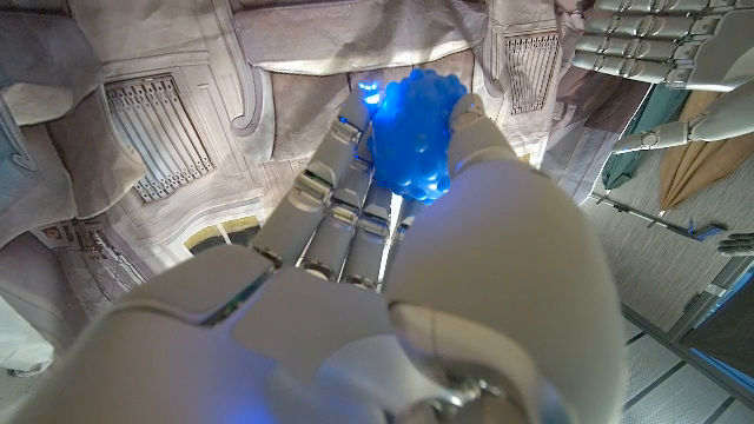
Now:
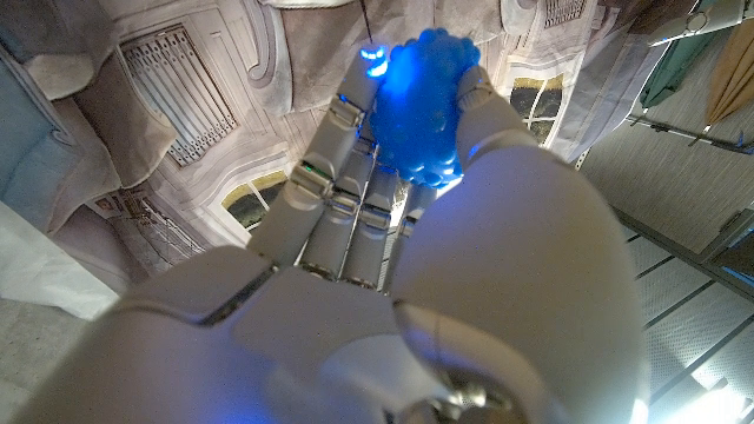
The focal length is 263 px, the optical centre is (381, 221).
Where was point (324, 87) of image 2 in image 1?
[305, 143]
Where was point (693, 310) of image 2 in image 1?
[668, 393]
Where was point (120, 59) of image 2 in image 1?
[102, 96]
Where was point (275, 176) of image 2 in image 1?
[246, 220]
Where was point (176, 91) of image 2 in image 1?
[153, 131]
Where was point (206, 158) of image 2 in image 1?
[175, 196]
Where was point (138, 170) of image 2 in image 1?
[98, 201]
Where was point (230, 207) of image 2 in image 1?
[193, 248]
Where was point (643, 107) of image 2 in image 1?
[606, 188]
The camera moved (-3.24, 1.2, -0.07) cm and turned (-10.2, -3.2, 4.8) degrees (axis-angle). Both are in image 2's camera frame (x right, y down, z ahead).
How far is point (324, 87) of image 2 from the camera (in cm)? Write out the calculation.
Match in image 1: (305, 143)
Lens distortion: small, but non-square pixels can throw off triangulation
Estimated depth ≈ 54.3 cm
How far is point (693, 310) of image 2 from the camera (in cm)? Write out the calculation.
Match in image 1: (668, 393)
Lens distortion: small, but non-square pixels can throw off triangulation
Estimated depth ≈ 140.6 cm
